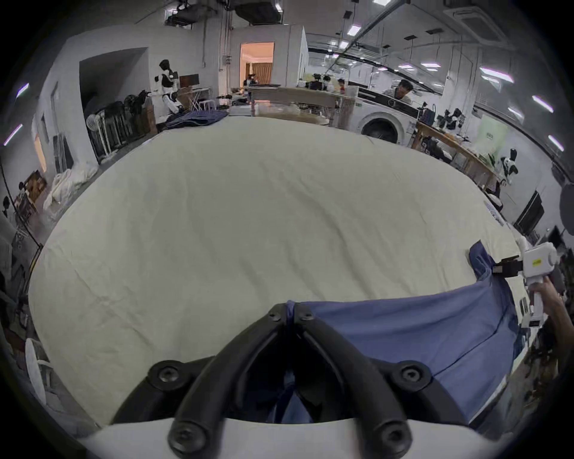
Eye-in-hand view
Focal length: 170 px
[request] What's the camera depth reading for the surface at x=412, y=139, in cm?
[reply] The depth is 111.5 cm.
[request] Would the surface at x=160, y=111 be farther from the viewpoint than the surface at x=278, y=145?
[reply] Yes
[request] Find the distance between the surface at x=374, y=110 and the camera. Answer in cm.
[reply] Around 101.0 cm.
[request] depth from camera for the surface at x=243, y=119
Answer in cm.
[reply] It's about 71.0 cm away.
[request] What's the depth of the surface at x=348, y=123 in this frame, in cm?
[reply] Roughly 117.1 cm.
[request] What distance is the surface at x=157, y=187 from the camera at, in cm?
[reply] 28.8 cm from the camera.
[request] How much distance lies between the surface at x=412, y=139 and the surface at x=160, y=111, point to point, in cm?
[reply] Best guess: 510.7 cm.
